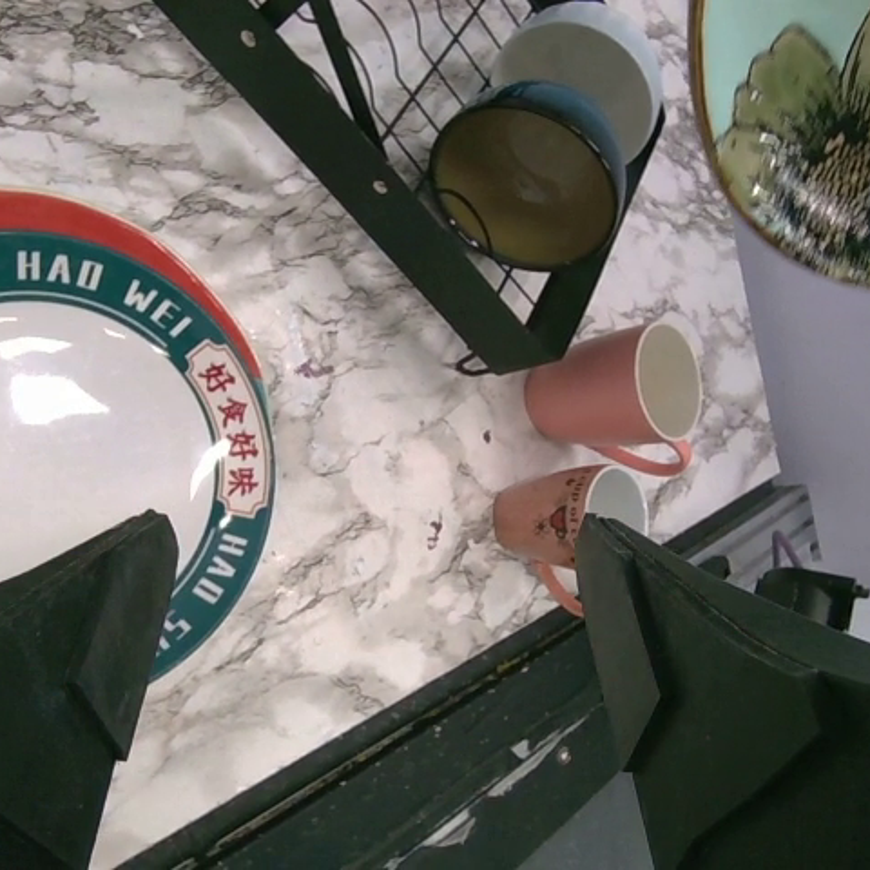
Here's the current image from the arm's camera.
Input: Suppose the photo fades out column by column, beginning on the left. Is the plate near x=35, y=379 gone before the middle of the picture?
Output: yes
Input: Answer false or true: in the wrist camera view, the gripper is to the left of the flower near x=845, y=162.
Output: true
